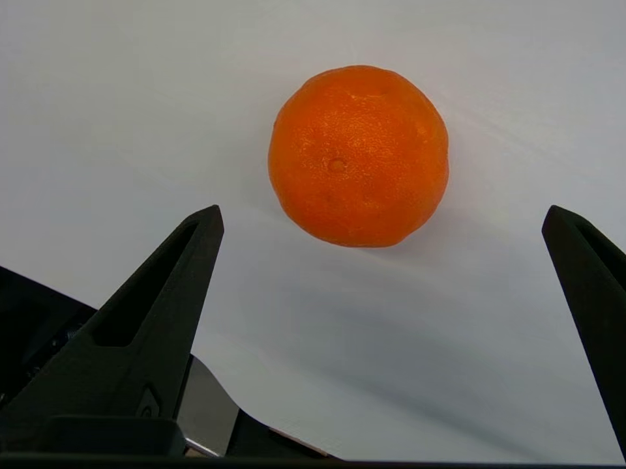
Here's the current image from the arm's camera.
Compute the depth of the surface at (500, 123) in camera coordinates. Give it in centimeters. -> ~21.3 centimeters
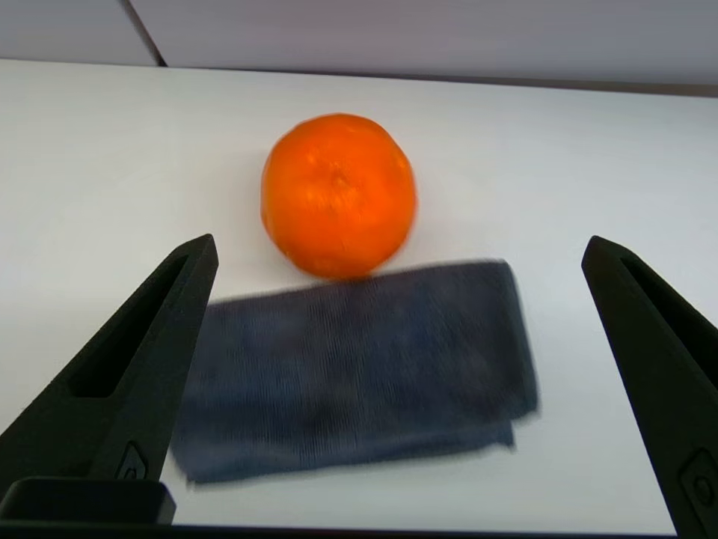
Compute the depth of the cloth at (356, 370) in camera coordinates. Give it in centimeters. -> ~24.4 centimeters
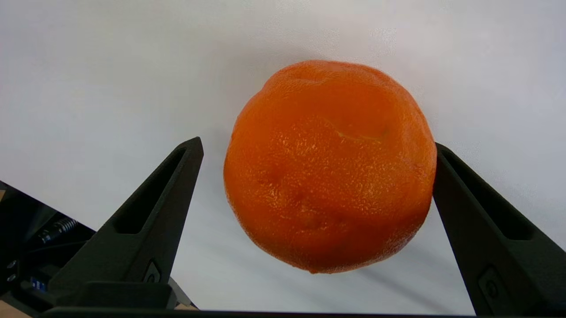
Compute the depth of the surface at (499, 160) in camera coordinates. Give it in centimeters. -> ~13.9 centimeters
